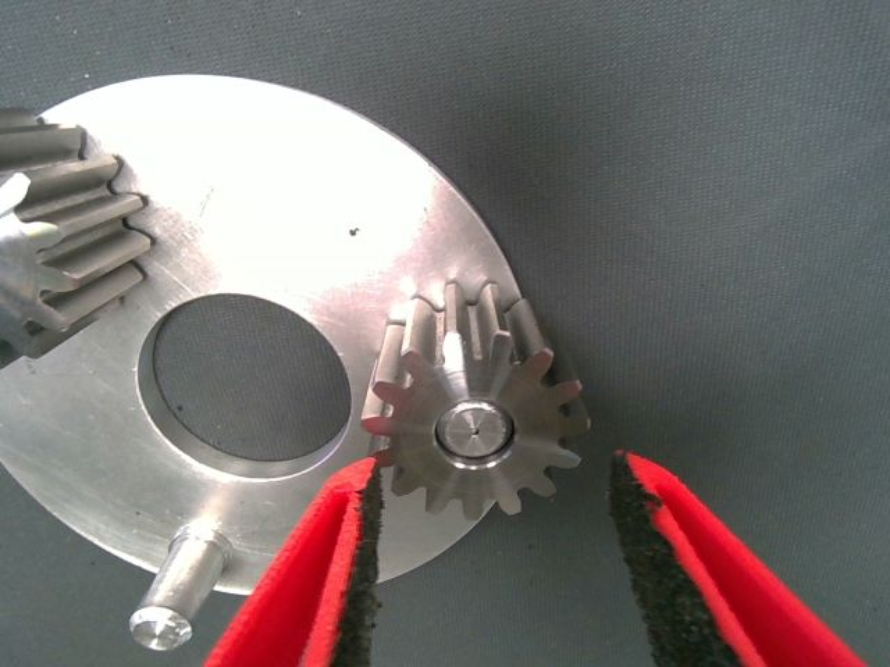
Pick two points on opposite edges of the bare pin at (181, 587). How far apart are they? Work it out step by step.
Real span ~ 1.3 cm
Edge pixels: (158, 575), (204, 600)
Apparent span = sqrt((204 - 158)**2 + (600 - 575)**2) = 52 px
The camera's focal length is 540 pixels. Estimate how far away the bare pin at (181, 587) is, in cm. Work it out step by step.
Depth = focal length * real span / apparent span = 540 * 1.3 / 52 = 13.5 cm
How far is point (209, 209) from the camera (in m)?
0.106
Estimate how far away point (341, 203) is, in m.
0.107
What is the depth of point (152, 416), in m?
0.129
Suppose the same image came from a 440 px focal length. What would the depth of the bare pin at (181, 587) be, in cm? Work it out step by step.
Depth = focal length * real span / apparent span = 440 * 1.3 / 52 = 11.0 cm
